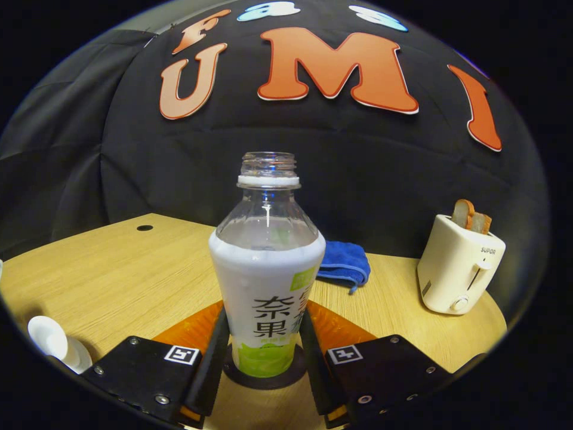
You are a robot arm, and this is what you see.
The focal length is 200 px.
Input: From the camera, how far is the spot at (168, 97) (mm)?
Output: ~433 millimeters
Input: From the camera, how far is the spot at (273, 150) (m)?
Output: ~0.408 meters
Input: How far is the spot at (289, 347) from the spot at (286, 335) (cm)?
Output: ~2.7 centimeters
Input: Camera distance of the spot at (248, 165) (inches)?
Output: ~3.4 inches
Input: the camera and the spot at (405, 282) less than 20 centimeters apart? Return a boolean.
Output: False
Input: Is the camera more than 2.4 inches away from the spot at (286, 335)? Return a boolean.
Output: True
